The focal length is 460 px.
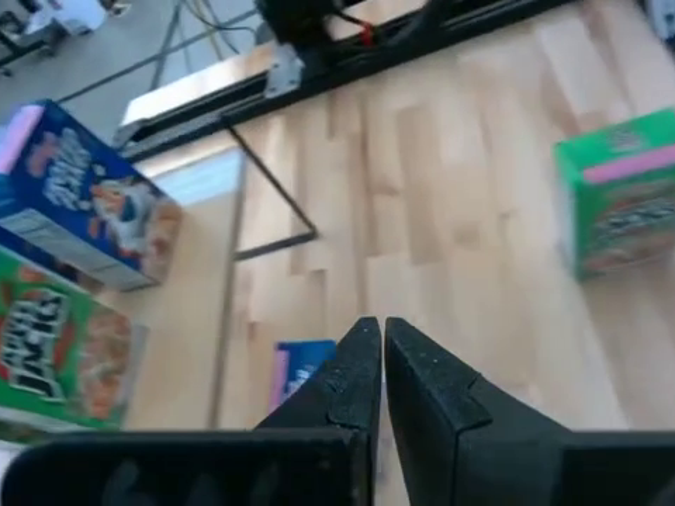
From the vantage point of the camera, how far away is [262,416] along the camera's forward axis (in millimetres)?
410

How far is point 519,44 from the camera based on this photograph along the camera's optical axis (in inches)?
20.38

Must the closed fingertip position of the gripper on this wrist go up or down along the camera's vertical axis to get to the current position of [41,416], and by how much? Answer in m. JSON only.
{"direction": "down", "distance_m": 0.068}

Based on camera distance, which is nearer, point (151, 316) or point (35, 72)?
point (151, 316)

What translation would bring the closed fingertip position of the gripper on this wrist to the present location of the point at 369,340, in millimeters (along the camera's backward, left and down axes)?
(20, 5, -3)

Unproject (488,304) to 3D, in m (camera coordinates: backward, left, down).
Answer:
(-0.380, -0.126, 0.043)

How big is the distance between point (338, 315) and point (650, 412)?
252mm

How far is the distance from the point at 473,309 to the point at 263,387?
0.204 meters

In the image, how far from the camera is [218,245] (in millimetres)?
331

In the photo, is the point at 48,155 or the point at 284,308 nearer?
the point at 48,155

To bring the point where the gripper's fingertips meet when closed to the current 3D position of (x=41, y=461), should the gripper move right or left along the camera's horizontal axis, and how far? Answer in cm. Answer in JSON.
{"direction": "left", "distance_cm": 3.4}

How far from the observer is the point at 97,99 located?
292.1 centimetres

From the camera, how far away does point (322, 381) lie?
7.2cm

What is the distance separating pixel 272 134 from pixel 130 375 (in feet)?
1.329

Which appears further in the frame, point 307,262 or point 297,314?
point 307,262

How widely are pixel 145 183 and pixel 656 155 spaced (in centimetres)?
33.3

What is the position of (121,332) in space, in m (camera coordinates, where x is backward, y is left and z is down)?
(-0.296, 0.141, 0.052)

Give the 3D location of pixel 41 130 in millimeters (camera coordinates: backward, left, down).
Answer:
(-270, 176, -73)

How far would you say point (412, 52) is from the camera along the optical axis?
1.881 feet

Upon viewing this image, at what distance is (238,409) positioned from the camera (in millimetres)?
424

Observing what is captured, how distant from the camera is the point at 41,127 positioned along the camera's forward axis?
271mm

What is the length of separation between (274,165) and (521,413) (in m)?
0.547

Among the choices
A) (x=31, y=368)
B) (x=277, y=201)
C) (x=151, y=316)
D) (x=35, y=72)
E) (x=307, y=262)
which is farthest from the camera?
(x=35, y=72)

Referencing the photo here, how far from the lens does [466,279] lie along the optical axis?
1.307 feet

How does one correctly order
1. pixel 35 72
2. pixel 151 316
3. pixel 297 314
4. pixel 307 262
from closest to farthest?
pixel 151 316
pixel 297 314
pixel 307 262
pixel 35 72

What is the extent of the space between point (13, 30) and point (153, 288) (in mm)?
4707

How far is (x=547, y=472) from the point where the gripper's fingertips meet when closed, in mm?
73
